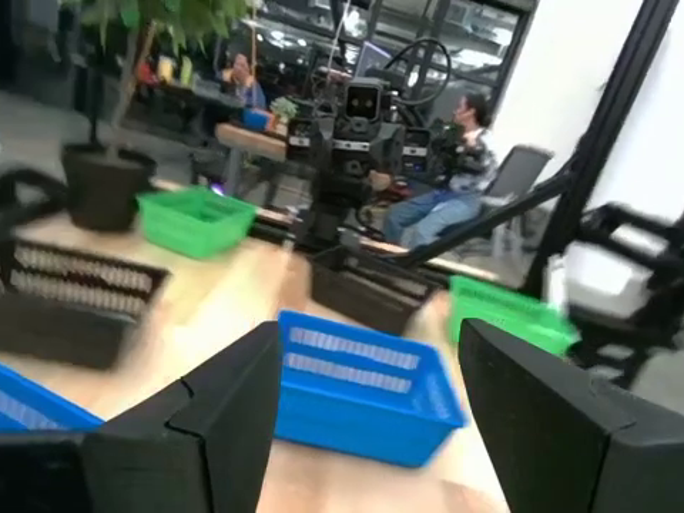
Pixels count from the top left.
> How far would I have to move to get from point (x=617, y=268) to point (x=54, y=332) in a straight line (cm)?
85.6 cm
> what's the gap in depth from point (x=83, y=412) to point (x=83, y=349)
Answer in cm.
10.1 cm
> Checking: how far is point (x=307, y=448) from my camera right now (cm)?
33.8 cm
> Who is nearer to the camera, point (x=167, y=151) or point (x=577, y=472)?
point (x=577, y=472)
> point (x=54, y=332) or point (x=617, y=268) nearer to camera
point (x=54, y=332)
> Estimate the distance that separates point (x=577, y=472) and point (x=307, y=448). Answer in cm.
30.2 cm
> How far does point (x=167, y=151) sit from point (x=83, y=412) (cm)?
457.3 cm
